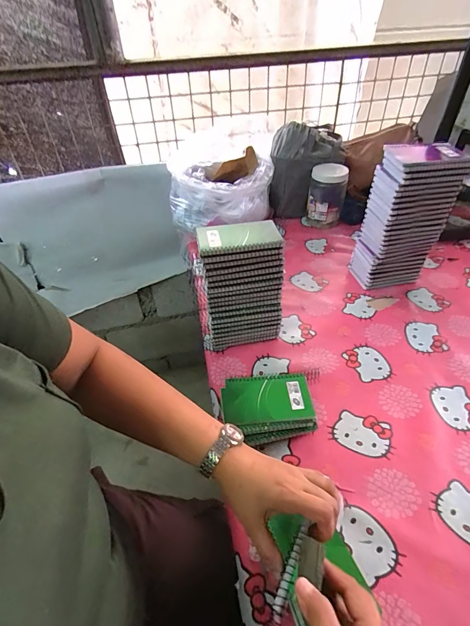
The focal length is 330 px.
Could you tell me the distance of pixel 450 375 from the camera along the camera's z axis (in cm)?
58.6

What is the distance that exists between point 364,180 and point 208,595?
1.044m

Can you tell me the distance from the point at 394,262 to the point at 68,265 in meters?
0.959

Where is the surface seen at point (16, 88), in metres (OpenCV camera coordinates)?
(-0.562, -0.577, 0.859)

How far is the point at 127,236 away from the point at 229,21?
1.192m

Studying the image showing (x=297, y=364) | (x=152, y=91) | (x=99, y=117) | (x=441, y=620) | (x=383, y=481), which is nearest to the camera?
(x=441, y=620)

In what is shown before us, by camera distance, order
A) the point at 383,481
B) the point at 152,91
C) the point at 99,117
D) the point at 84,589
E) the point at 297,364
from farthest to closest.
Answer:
the point at 99,117 > the point at 152,91 > the point at 297,364 > the point at 383,481 > the point at 84,589

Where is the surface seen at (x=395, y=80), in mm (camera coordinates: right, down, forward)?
(480, -696, 999)

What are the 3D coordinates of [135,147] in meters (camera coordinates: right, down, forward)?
(-0.288, -0.476, 0.961)

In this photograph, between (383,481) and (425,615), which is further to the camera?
(383,481)

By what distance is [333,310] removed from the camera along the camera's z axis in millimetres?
722

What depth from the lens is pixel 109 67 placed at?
79.3 centimetres

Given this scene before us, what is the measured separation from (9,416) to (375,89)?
121.4cm

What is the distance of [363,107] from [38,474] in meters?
1.219

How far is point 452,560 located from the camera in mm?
396

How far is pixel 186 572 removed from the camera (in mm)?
405

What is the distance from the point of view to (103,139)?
0.991 metres

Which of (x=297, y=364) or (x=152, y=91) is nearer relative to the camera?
(x=297, y=364)

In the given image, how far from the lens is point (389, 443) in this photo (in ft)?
1.647

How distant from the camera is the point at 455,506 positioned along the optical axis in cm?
43.8

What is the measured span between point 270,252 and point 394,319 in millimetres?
340

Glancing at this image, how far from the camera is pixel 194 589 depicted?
393mm

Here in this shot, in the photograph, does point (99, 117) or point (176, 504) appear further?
point (99, 117)
